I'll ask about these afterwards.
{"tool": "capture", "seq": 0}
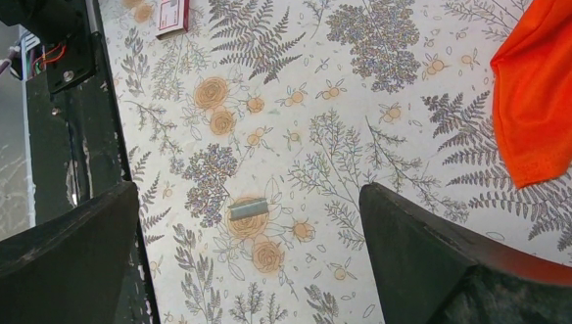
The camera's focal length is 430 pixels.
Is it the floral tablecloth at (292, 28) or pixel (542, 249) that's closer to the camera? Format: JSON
{"estimate": "pixel (542, 249)"}
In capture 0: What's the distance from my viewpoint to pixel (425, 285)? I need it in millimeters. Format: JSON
{"estimate_mm": 99}
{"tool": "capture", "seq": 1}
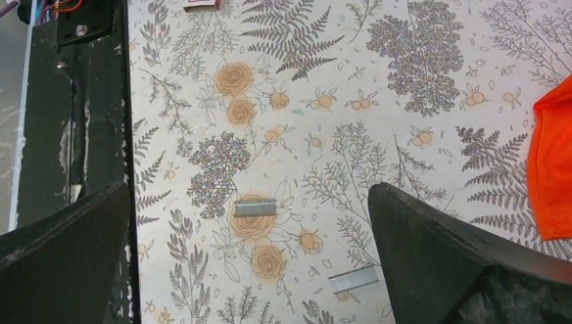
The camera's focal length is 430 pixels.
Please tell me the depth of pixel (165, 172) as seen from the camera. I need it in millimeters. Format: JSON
{"estimate_mm": 400}
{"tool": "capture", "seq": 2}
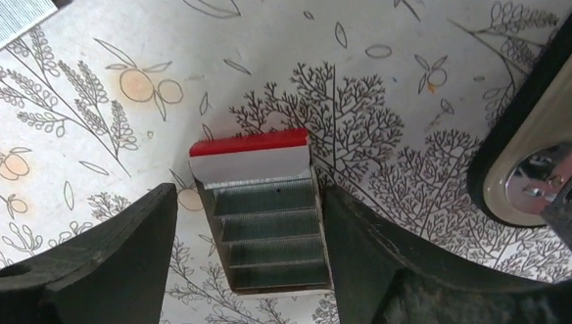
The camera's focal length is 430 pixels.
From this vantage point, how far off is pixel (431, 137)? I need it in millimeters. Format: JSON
{"estimate_mm": 141}
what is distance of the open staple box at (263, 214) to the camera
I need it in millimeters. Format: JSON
{"estimate_mm": 147}
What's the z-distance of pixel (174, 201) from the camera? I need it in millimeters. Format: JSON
{"estimate_mm": 143}
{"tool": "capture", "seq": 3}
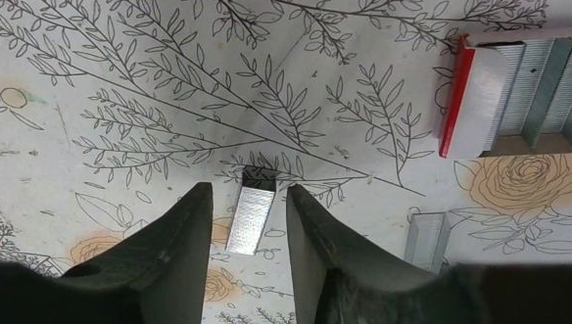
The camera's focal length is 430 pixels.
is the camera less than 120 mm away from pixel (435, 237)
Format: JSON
{"estimate": false}
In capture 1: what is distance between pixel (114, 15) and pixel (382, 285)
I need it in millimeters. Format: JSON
{"estimate_mm": 420}
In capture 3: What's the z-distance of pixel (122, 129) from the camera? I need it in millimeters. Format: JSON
{"estimate_mm": 140}
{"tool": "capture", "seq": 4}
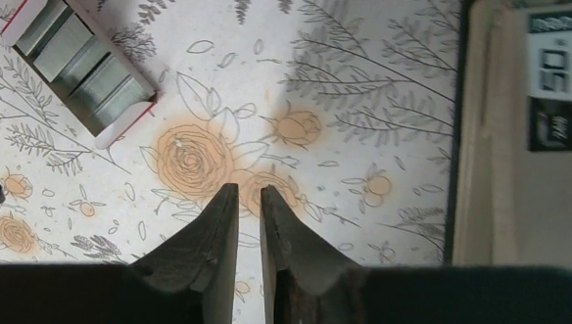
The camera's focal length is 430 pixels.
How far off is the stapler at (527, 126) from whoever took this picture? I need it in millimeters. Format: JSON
{"estimate_mm": 128}
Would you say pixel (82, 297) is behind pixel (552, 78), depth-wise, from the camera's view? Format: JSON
{"estimate": false}
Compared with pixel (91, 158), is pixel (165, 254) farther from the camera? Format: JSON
{"estimate": false}
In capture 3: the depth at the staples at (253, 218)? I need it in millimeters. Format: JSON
{"estimate_mm": 160}
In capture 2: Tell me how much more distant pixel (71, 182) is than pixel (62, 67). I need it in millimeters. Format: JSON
{"estimate_mm": 26}
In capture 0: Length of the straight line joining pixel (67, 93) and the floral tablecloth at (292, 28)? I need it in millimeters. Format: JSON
{"estimate_mm": 299}
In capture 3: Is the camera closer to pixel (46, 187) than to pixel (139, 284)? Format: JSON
{"estimate": false}
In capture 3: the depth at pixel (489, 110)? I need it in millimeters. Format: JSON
{"estimate_mm": 125}
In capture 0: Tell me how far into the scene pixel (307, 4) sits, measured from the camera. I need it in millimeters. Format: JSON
{"estimate_mm": 459}
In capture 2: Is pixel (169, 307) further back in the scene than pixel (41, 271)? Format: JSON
{"estimate": true}
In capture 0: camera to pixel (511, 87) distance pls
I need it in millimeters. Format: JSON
{"estimate_mm": 352}
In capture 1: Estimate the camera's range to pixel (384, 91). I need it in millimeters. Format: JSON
{"estimate_mm": 397}
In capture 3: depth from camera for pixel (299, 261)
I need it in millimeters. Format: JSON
{"estimate_mm": 113}
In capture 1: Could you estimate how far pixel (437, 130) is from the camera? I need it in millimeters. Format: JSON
{"estimate_mm": 375}
